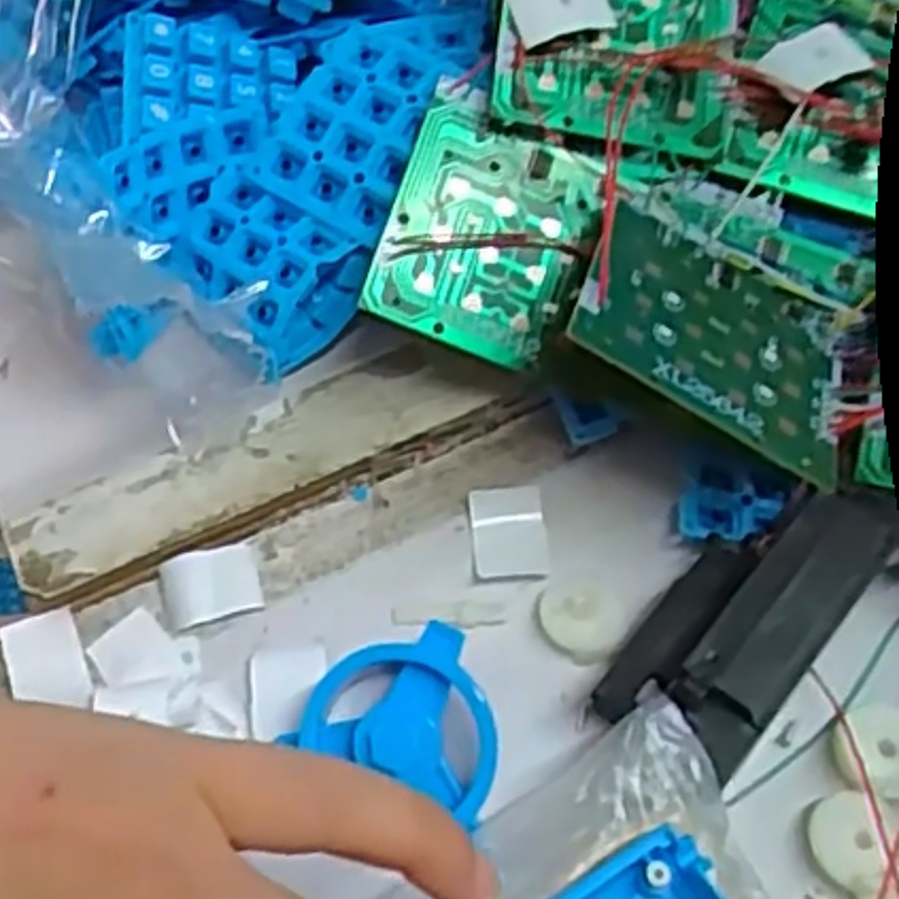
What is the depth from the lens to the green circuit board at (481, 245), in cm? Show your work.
Edges: (478, 93), (389, 324)
Real span parallel to the image plane ≈ 7.0 cm
Span in the image = √((478 − 389)² + (324 − 93)²) = 248 px
Focal length ≈ 1190 px
Depth = focal length × real span ÷ span in the image = 1190 × 7.0 ÷ 248 = 33.6 cm
